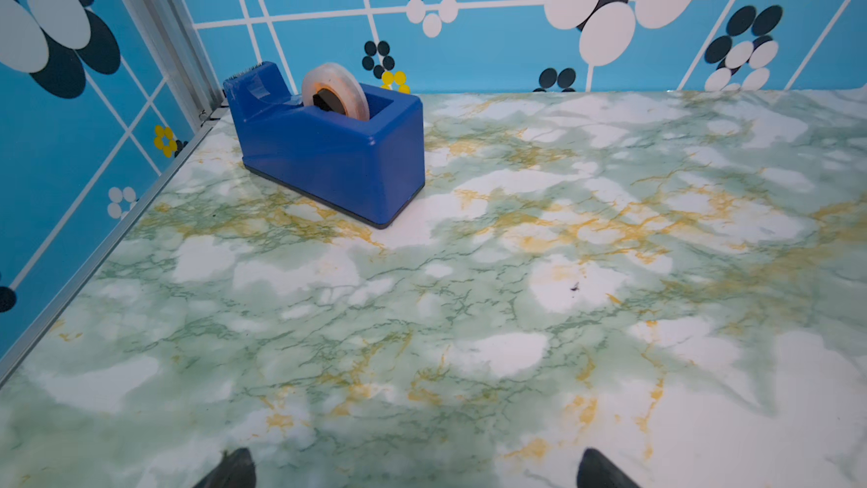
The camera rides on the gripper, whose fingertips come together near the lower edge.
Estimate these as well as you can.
In the approach direction, what's the distance between the fingertips and the blue plastic tape dispenser located at (331, 148)?
A. 3 in
B. 7 in
C. 16 in
B. 7 in
What lateral offset separates the blue plastic tape dispenser located at (331, 148) from the gripper's fingertips?
A. left: 2 in
B. right: 2 in
A. left: 2 in
In the gripper frame, what's the up/down move from the current aim to the blue plastic tape dispenser located at (331, 148)?
A. down: 2 in
B. up: 2 in
B. up: 2 in
